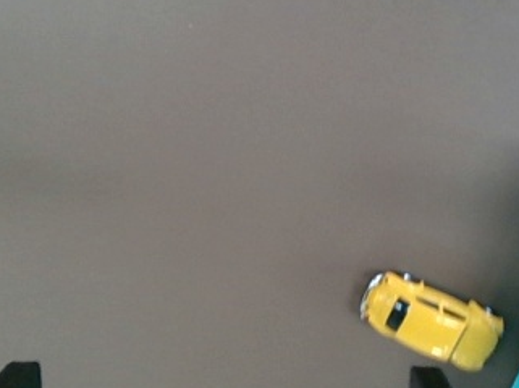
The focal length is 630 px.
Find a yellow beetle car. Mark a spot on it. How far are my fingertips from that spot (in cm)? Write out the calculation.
Where the fingertips would meet: at (231, 380), depth ~ 16.4 cm
Yellow beetle car: at (430, 317), depth ~ 45.8 cm
Forward = object depth - fingertip depth = 45.8 - 16.4 = 29.4 cm
Right of the fingertips ~ 12.7 cm
Down from the fingertips ~ 6.1 cm
Total distance = sqrt(forward**2 + right**2 + down**2) = sqrt(29.4**2 + 12.7**2 + 6.1**2) = 32.6 cm
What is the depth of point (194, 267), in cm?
49.2
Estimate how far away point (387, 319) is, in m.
0.464
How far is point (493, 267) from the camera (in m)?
0.483
